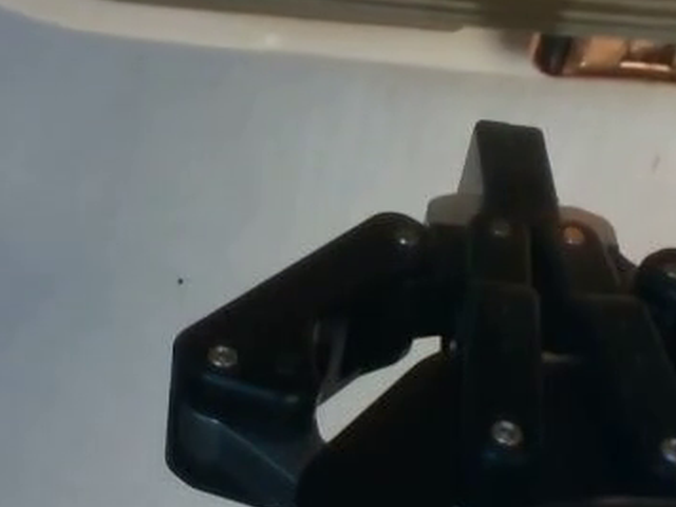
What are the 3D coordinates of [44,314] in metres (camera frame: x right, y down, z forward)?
(-0.110, 0.023, 0.433)

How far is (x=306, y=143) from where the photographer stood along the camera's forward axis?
0.41 m

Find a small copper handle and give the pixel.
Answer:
(642, 59)

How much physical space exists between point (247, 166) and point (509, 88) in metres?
0.10

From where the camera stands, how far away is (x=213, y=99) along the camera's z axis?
40.2 centimetres

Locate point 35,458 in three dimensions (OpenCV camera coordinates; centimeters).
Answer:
(-12.1, 8.2, 45.8)

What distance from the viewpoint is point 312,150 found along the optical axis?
0.41 meters

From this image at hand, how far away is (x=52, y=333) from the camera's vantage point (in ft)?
1.43

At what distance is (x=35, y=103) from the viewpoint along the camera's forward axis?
15.79 inches

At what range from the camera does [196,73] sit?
0.40m

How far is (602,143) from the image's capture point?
41.5 centimetres

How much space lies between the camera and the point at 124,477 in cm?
46.3

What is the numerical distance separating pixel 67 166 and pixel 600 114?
0.616 feet
